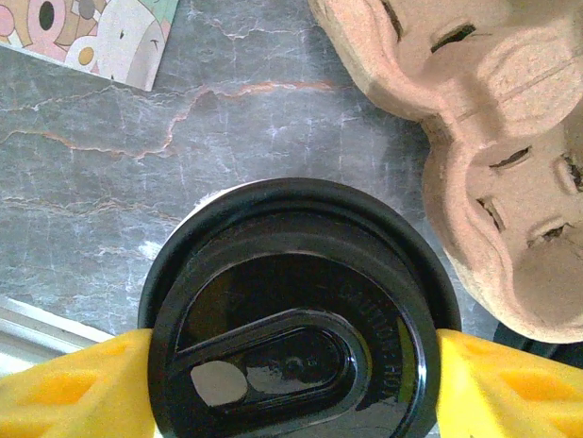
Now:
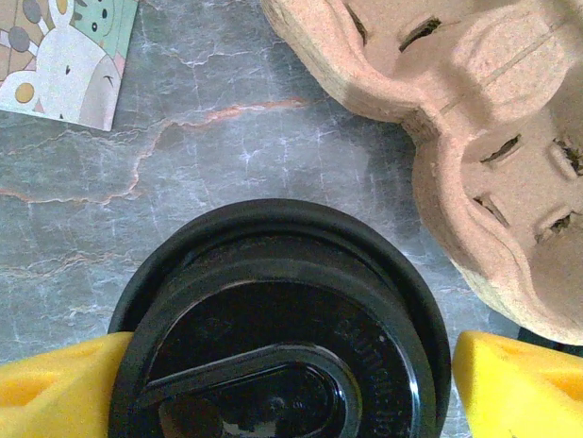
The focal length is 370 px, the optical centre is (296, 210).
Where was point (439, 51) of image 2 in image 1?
[465, 62]
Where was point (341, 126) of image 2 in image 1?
[365, 113]
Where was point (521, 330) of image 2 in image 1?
[499, 324]
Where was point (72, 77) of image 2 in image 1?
[124, 42]
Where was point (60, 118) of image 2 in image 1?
[111, 78]
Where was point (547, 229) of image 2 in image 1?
[539, 237]
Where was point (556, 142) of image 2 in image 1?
[563, 157]
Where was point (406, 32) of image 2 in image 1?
[440, 34]
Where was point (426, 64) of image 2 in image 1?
[452, 72]
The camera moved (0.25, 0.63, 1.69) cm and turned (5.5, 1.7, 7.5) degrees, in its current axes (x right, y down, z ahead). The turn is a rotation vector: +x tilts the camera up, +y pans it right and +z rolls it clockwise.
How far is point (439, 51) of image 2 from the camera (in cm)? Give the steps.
Same point in image 1: (465, 62)
Lens distortion: small
Without the rotation = (465, 62) rotated by (-5.5, -1.7, -7.5) degrees = (429, 84)
Shift in y = 84 - 51 = 33 px
Pixels from centre = 84 - 210 = -126 px
Depth = (focal length * move down - pixels from centre * move ahead) / shift = (370 * 0.63 - (-126) * 1.69) / 33 = (233.1 - (-212.94)) / 33 = 446.04 / 33 = 13.5 cm
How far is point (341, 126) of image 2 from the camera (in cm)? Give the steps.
Same point in image 1: (365, 113)
Lens distortion: small
Without the rotation = (365, 113) rotated by (-5.5, -1.7, -7.5) degrees = (342, 143)
Shift in y = 143 - 126 = 17 px
Pixels from centre = 143 - 210 = -67 px
Depth = (focal length * move down - pixels from centre * move ahead) / shift = (370 * 0.63 - (-67) * 1.69) / 17 = (233.1 - (-113.23)) / 17 = 346.33 / 17 = 20.4 cm
